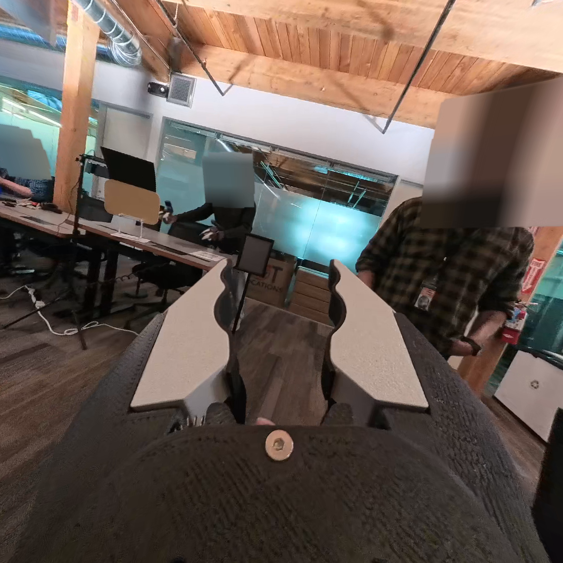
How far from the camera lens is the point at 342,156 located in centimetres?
338.5

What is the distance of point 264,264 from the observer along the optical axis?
188.2cm

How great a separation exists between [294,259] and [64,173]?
10.204 feet

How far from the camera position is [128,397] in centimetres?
6.3

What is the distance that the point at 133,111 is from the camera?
12.416 ft

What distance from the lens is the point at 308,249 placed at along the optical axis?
375.6 centimetres

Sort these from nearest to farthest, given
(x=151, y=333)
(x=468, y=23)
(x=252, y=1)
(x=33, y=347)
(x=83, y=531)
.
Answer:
(x=83, y=531) → (x=151, y=333) → (x=33, y=347) → (x=468, y=23) → (x=252, y=1)

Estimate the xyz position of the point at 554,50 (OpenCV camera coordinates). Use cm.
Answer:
(207.0, -175.4, 179.2)

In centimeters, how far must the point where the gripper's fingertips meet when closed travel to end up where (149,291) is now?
336.8

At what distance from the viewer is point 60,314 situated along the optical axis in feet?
6.775

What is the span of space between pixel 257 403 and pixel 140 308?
5.678 ft

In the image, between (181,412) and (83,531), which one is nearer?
(83,531)

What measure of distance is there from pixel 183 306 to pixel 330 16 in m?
3.032

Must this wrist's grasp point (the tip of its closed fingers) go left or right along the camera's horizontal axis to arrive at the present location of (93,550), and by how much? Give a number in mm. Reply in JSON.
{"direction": "left", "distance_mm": 30}

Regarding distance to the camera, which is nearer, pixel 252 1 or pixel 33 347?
pixel 33 347

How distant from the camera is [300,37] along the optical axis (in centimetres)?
277.5

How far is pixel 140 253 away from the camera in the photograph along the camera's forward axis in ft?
5.598

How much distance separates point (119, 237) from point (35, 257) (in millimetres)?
2445

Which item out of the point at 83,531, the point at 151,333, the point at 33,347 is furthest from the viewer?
the point at 33,347

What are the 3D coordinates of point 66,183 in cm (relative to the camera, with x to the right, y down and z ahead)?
(-249.7, -113.7, 273.8)

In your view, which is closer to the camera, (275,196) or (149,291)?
(149,291)

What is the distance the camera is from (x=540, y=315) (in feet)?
10.715

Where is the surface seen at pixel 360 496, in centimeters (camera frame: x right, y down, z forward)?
(1.4, 3.9, 4.3)

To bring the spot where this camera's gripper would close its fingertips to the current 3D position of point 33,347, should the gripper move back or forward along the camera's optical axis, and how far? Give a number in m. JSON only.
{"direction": "forward", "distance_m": 1.481}

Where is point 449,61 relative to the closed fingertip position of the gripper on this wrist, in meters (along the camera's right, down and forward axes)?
(1.785, -2.318, 2.350)

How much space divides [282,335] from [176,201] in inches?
115.14

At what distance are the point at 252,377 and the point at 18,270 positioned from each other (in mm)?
2815
